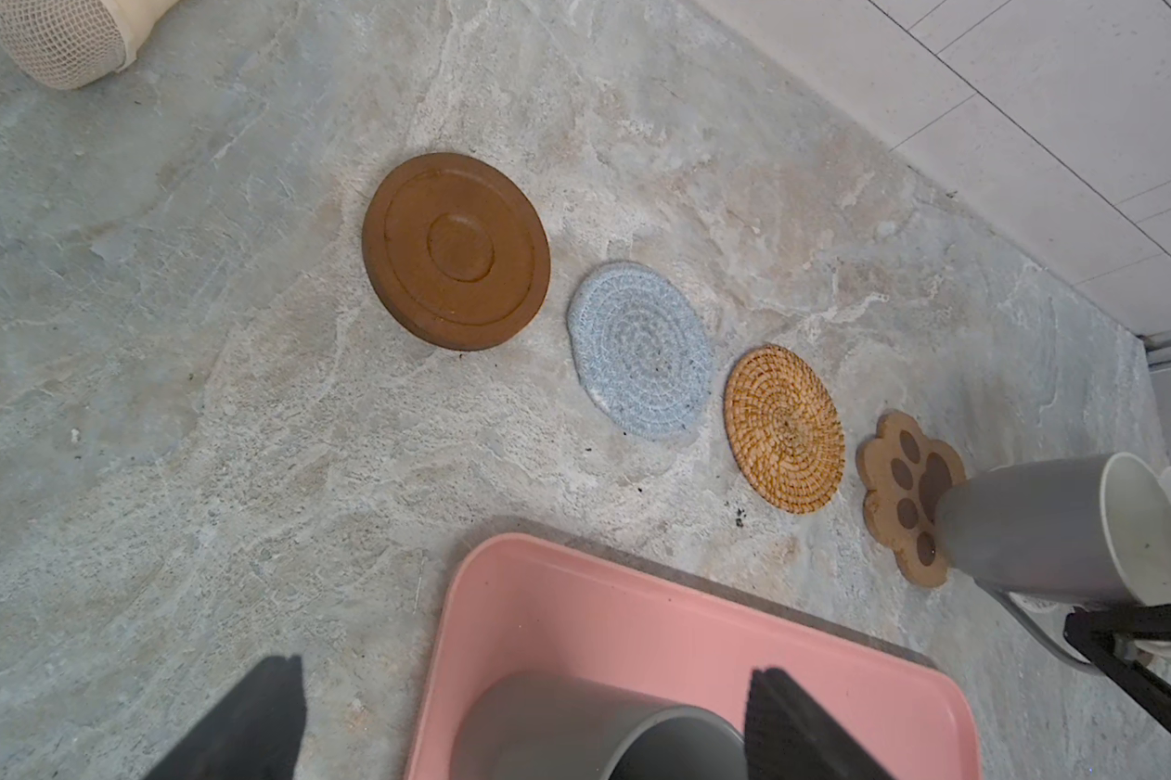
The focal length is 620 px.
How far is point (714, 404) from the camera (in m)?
0.41
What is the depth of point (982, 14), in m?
0.52
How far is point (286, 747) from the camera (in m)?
0.09
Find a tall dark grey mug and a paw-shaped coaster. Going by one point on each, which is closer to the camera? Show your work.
Tall dark grey mug: pixel (590, 760), depth ≈ 19.8 cm
Paw-shaped coaster: pixel (906, 481), depth ≈ 45.6 cm
Comparison: 19.8 < 45.6
Closer to the camera: tall dark grey mug
